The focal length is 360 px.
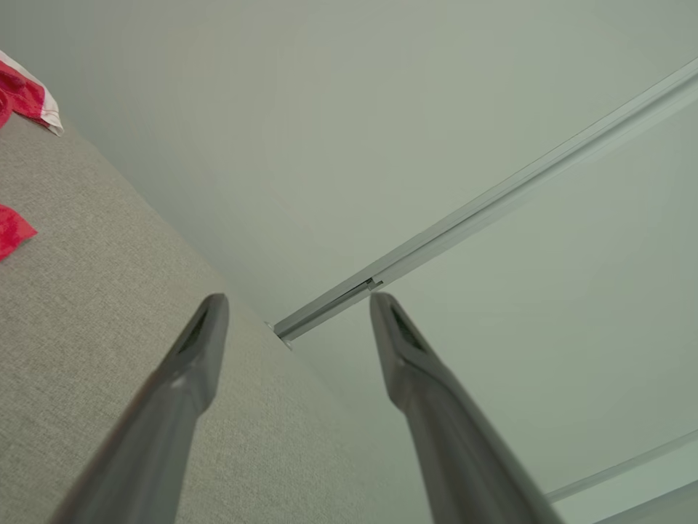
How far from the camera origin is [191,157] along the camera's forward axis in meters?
0.61

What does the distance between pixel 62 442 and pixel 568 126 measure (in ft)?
2.67

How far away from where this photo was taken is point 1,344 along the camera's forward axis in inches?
6.40

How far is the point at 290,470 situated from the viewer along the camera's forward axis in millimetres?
326

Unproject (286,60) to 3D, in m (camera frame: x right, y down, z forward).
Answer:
(-0.101, -0.327, 0.562)

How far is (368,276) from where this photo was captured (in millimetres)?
779

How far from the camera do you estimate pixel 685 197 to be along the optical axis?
0.72m

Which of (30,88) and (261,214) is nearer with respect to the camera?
(30,88)

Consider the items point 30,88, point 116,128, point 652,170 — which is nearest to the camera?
point 30,88

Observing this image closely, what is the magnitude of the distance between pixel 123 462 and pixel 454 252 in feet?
2.48

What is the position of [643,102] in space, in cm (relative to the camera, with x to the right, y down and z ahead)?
(49.1, -26.7, 62.8)

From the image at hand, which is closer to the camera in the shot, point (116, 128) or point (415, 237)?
point (116, 128)

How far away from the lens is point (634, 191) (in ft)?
2.35

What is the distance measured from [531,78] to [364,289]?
0.49 metres

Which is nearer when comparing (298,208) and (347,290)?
(298,208)

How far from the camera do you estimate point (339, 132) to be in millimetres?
629

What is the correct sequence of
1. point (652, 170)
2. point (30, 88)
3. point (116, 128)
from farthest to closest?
1. point (652, 170)
2. point (116, 128)
3. point (30, 88)

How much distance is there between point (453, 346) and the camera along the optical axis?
86.7 centimetres

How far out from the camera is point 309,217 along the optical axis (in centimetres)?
69.5

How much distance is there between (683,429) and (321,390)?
1.00 metres

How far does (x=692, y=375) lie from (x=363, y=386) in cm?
75.6

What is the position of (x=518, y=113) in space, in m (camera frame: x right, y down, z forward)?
(0.296, -0.260, 0.656)

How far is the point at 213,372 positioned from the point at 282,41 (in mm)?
602
